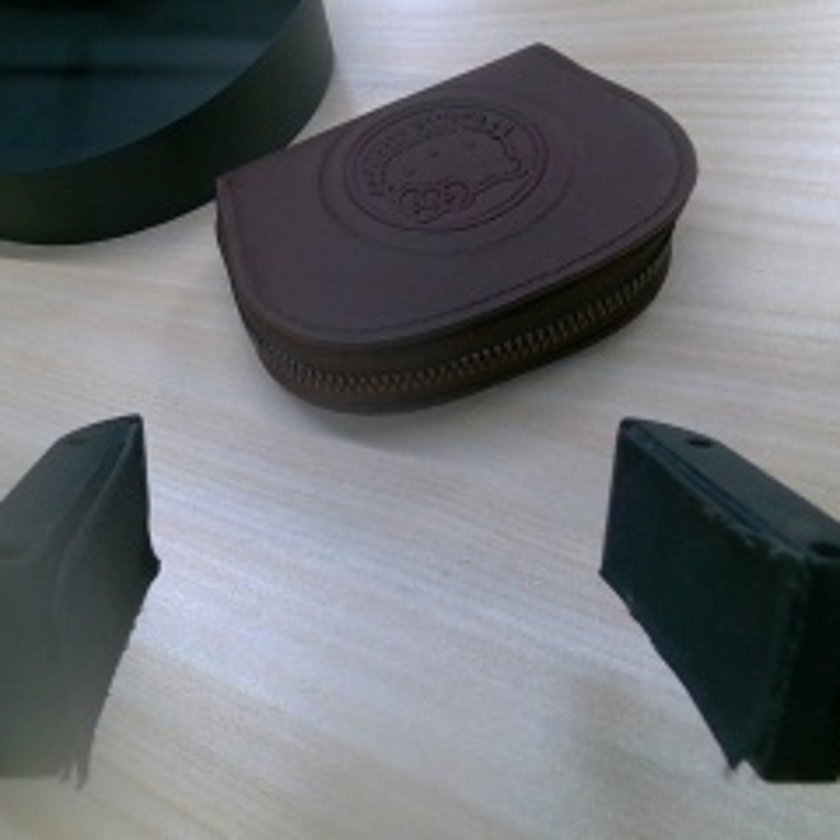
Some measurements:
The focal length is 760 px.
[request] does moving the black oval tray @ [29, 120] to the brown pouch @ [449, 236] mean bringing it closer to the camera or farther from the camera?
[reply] Closer.
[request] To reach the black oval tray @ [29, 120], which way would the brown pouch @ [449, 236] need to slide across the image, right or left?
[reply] Left.
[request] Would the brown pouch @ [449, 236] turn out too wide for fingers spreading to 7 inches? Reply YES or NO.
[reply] NO.
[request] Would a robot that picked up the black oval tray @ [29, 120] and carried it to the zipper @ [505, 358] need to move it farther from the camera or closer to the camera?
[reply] Closer.
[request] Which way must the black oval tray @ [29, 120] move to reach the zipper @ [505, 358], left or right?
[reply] Right.
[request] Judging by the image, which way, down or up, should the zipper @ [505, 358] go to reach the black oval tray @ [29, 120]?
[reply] Up.
